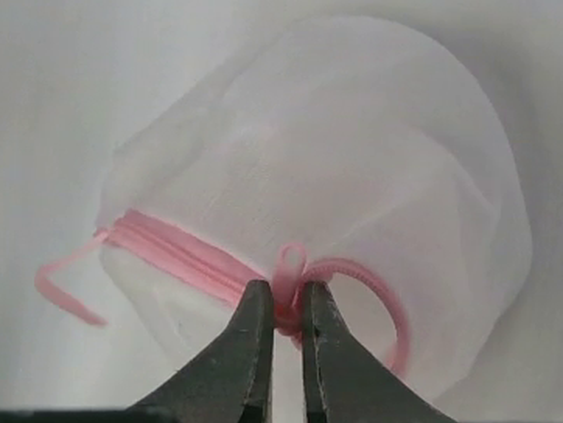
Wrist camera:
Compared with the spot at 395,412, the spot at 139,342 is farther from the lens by 31.5 cm.
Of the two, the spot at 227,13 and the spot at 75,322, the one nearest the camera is the spot at 227,13.
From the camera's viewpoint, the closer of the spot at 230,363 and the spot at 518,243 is the spot at 230,363.
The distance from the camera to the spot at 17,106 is 47.5 cm.
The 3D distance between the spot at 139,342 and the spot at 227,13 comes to 21.0 cm.
